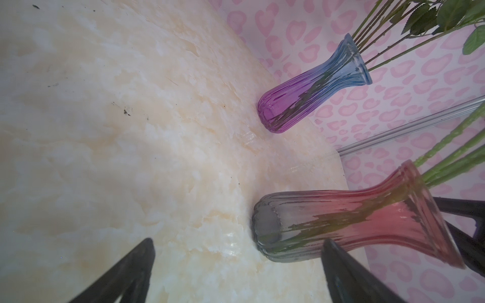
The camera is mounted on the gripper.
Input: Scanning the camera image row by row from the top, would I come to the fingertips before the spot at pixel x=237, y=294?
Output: yes
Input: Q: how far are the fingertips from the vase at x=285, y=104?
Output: about 14.0 inches
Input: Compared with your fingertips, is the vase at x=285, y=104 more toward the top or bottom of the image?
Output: top
